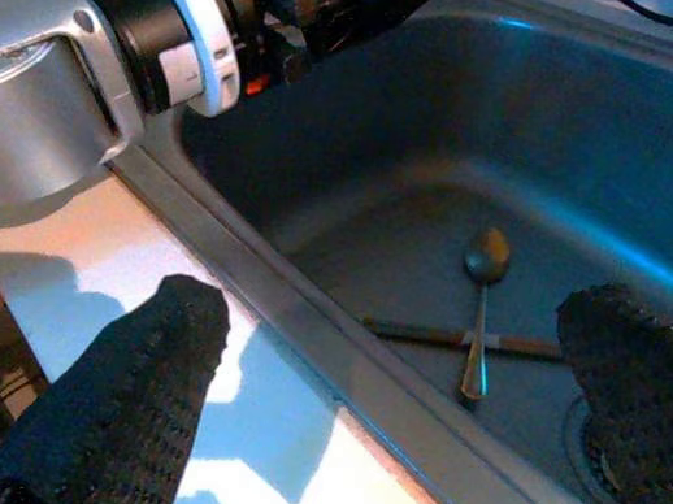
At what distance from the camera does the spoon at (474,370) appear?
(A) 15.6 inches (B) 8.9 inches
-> (A) 15.6 inches
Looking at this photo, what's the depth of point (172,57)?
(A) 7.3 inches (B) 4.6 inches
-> (A) 7.3 inches
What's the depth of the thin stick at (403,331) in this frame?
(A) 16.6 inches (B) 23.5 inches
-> (A) 16.6 inches
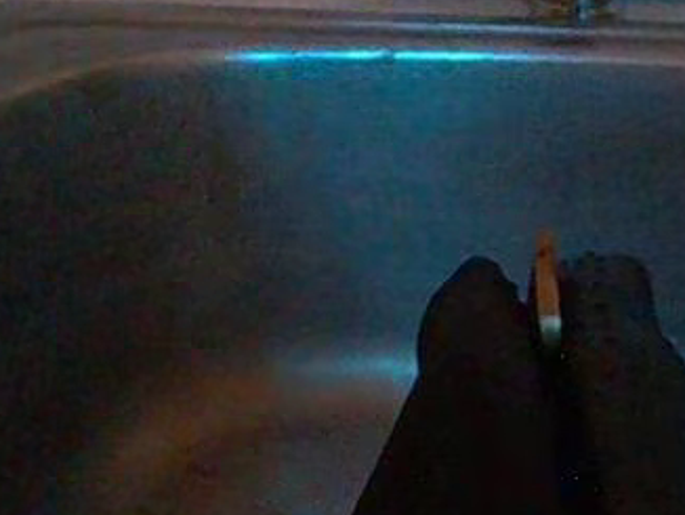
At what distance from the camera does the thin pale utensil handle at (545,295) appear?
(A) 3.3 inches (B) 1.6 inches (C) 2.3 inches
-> (A) 3.3 inches
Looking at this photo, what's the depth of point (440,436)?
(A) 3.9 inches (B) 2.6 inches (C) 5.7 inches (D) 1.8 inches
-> (B) 2.6 inches
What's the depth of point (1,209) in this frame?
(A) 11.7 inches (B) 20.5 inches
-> (A) 11.7 inches
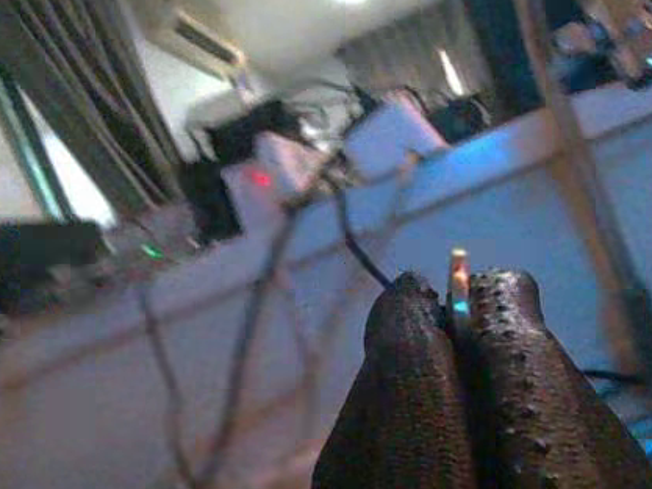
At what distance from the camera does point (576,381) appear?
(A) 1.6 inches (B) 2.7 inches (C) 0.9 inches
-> (B) 2.7 inches
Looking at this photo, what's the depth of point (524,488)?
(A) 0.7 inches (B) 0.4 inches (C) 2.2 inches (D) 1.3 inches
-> (C) 2.2 inches
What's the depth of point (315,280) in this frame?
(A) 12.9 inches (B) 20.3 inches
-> (B) 20.3 inches
